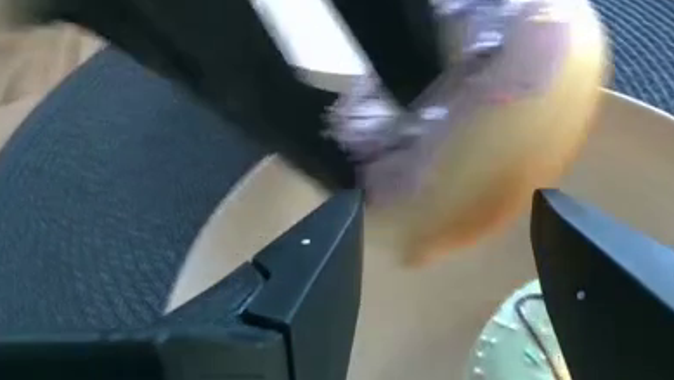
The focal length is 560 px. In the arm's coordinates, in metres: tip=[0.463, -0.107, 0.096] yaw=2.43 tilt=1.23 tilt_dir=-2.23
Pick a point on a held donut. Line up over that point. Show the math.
Held donut: pixel (506, 139)
Going straight down, the gripper lands at: (476, 366)
Gap right in the image ≈ 0.012 m
Gap up in the image ≈ 0.013 m
Image right, in the arm's axes = (cos(yaw), sin(yaw)) = (cos(2.43), sin(2.43)) = (-0.757, 0.653)
Image up, in the arm's axes = (-sin(yaw), cos(yaw)) = (-0.653, -0.757)
Move = gap right * image right + gap up * image up = 0.012 * (-0.757, 0.653) + 0.013 * (-0.653, -0.757) = (-0.018, -0.002) m
Goal = tip + move = (0.463, -0.107) + (-0.018, -0.002) = (0.445, -0.109) m
Length of the move = sqrt((-0.018)^2 + (-0.002)^2) = 0.018 m
Lined up before moving (within 0.02 m)? 0.018 < 0.02, so yes
